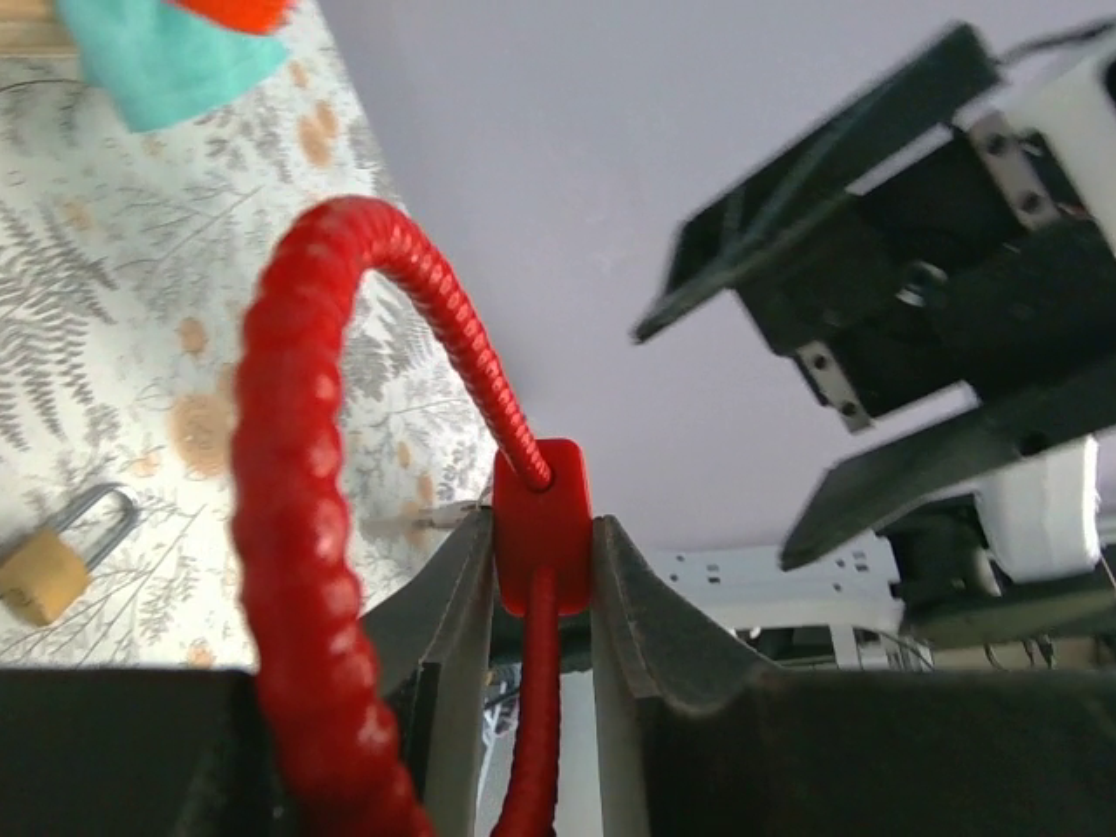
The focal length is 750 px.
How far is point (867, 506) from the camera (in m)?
0.211
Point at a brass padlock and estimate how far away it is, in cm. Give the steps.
Location: (40, 576)
Opposite edges: (46, 525), (92, 570)
Apparent size = √((92 - 46)² + (570 - 525)²) = 64 px
True size ≈ 2.5 cm
Distance = focal length × true size / apparent size = 750 × 2.5 / 64 = 29.3 cm
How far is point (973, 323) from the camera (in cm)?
23.1
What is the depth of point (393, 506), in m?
0.571
